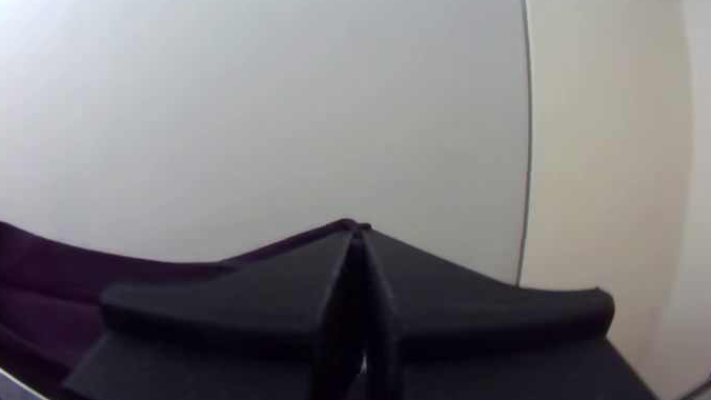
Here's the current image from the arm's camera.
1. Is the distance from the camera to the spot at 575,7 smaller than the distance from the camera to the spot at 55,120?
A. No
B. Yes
A
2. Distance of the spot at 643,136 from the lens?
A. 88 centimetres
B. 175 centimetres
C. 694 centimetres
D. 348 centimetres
A
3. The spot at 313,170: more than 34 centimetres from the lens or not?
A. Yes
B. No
A
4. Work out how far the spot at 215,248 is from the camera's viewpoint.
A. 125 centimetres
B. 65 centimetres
B
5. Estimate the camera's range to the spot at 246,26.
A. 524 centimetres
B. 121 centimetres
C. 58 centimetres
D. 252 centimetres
C
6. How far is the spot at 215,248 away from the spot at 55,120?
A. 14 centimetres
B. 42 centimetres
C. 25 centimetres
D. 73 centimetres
B
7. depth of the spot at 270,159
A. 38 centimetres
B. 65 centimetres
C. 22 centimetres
B
